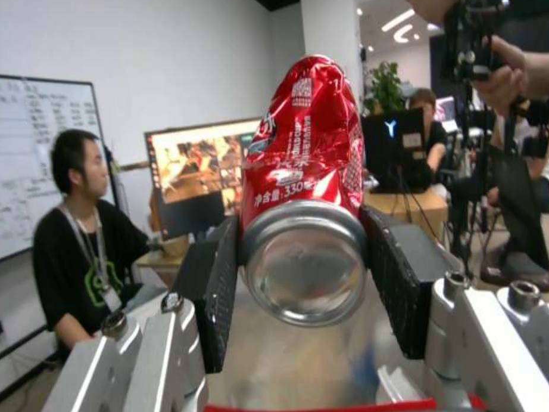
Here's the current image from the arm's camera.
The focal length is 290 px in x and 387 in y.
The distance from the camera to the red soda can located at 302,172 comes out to 0.12 m.
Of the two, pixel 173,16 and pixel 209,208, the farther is pixel 173,16.
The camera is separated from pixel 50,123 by 2.08 m.
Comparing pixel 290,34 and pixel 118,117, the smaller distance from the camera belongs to pixel 118,117.
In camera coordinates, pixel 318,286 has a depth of 0.12 m.
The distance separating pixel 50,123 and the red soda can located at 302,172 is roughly 2.58 m.
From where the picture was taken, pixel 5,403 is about 1.82 m away.
